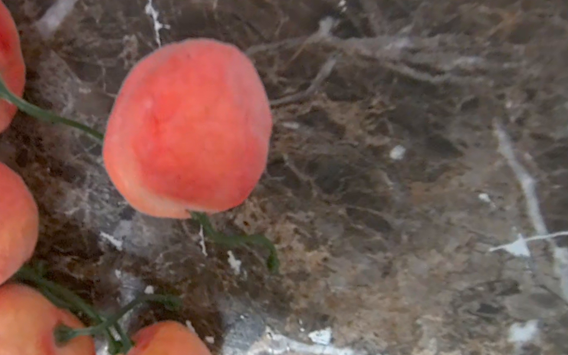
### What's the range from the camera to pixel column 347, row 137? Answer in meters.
It's about 0.13 m away.

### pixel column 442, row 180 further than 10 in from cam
no

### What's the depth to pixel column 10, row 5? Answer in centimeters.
Pixel column 10, row 5 sits about 11 cm away.

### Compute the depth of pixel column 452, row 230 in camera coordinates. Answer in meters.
Roughly 0.14 m.

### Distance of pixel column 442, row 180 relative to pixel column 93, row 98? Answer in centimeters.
It comes to 11 cm.

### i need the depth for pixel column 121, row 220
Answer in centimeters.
About 12 cm.

